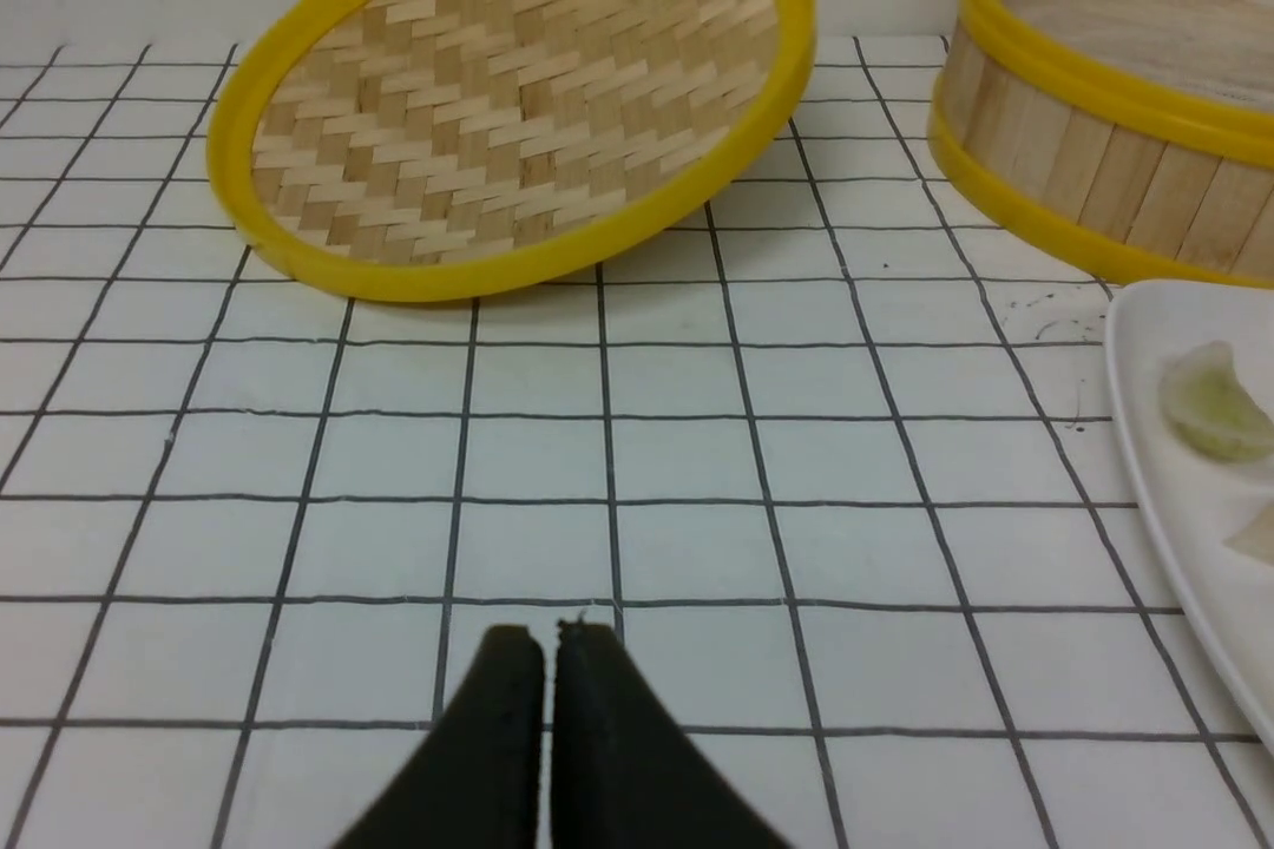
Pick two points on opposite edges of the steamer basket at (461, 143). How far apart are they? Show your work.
Actual span ≈ 21.5 cm
Edges: (208, 150), (761, 150)
Apparent span = 761 - 208 = 553 px
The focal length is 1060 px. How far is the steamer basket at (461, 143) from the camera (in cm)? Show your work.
Distance = focal length * actual span / apparent span = 1060 * 21.5 / 553 = 41.2 cm
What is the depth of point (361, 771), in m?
0.249
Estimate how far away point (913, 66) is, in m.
0.557
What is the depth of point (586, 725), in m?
0.092
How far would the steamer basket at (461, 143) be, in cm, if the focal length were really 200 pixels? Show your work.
Distance = focal length * actual span / apparent span = 200 * 21.5 / 553 = 7.8 cm
